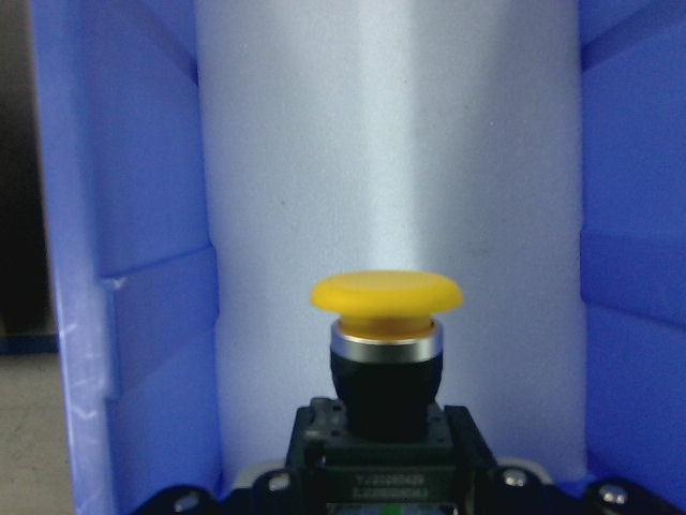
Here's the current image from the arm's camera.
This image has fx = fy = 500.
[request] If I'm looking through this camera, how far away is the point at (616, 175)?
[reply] Roughly 21.0cm.
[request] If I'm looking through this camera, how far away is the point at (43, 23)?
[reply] Roughly 11.6cm.
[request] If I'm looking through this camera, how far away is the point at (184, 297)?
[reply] Roughly 18.5cm.
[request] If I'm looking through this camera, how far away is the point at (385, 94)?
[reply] Roughly 23.1cm.
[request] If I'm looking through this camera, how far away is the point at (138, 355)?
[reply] Roughly 14.2cm.
